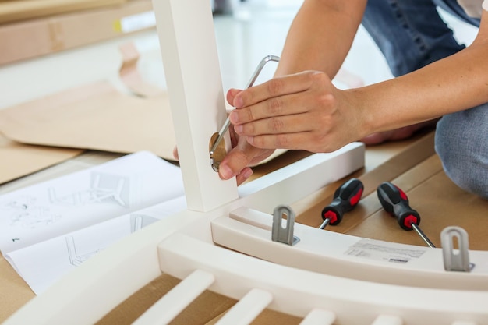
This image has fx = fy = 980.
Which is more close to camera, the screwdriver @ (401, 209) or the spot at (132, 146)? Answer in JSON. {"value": "screwdriver @ (401, 209)"}
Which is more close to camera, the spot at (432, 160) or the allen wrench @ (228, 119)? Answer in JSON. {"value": "allen wrench @ (228, 119)"}
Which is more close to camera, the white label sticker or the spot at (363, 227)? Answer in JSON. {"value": "white label sticker"}
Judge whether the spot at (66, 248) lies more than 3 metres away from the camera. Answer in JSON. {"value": false}
